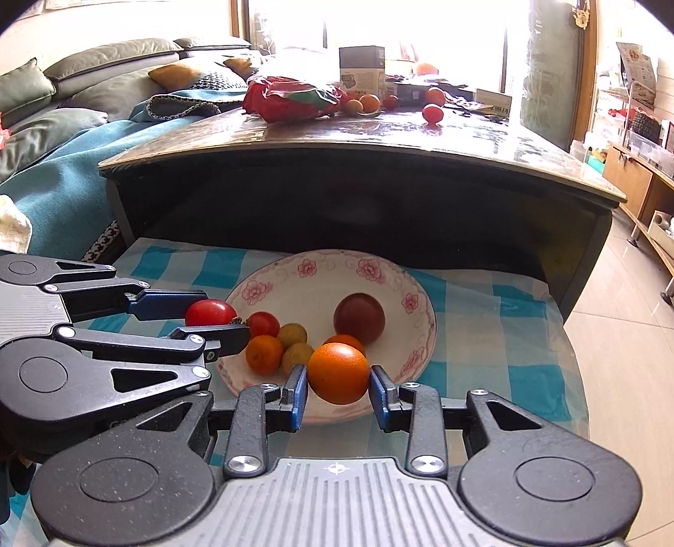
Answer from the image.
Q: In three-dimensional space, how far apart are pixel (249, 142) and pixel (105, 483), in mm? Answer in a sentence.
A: The actual distance between pixel (249, 142) and pixel (105, 483) is close to 289 millimetres.
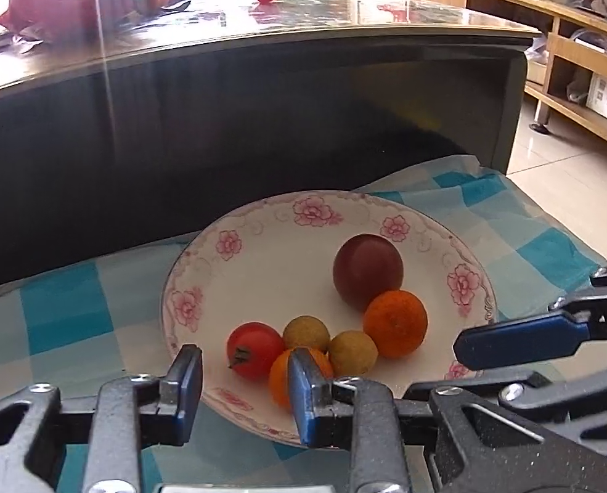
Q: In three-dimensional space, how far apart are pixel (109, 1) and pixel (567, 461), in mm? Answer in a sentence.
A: The actual distance between pixel (109, 1) and pixel (567, 461) is close to 329 millimetres.
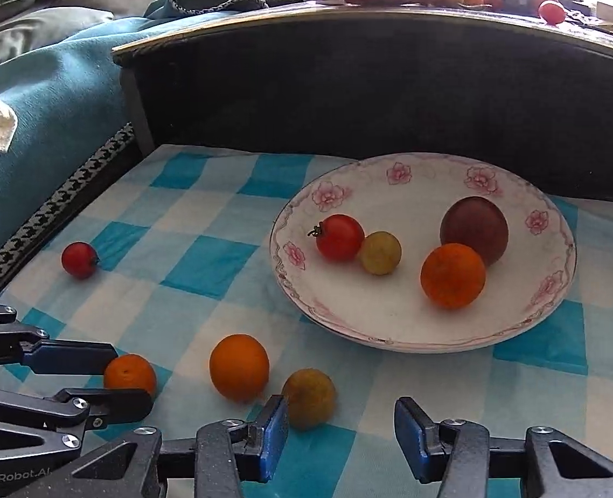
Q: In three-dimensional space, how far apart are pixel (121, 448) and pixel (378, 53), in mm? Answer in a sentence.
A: The actual distance between pixel (121, 448) and pixel (378, 53) is close to 288 millimetres.
